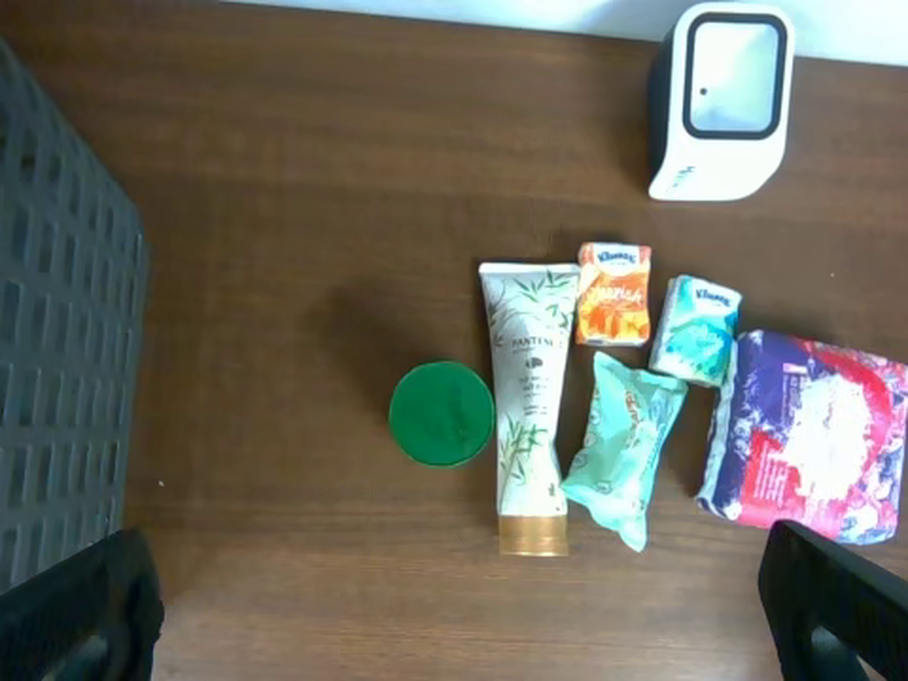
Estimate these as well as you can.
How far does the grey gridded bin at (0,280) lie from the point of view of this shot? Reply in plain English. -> Depth: 270 mm.
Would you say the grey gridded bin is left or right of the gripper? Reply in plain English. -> Going by the photo, left.
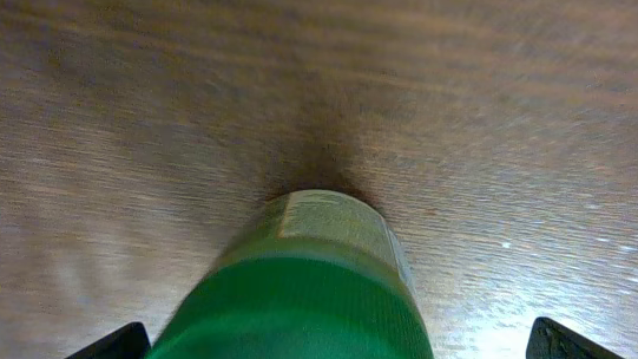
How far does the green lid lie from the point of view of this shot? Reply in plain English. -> Depth: 67 mm.
